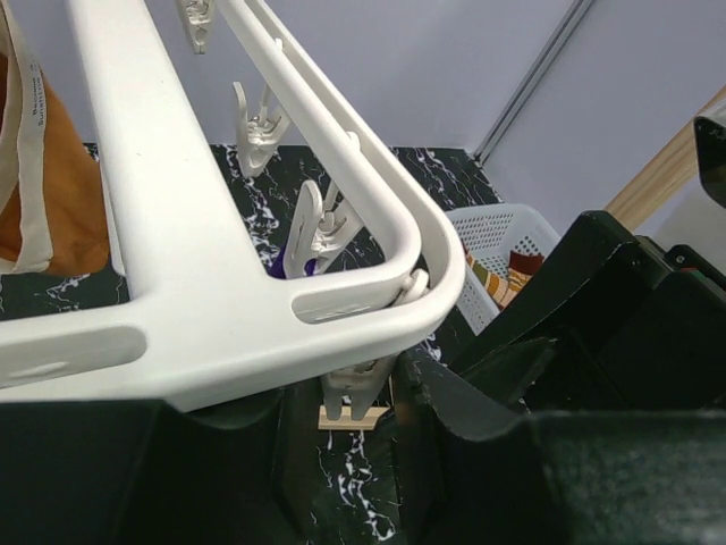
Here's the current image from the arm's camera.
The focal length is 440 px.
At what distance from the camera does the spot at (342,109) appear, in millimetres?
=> 148 millimetres.
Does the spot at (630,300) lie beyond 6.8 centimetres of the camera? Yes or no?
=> Yes.
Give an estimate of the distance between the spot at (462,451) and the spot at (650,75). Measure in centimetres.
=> 100.0 centimetres.
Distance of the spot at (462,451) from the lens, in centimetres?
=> 4.5 centimetres.
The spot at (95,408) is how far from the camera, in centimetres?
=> 3.3 centimetres.
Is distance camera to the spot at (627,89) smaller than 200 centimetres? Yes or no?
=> Yes.
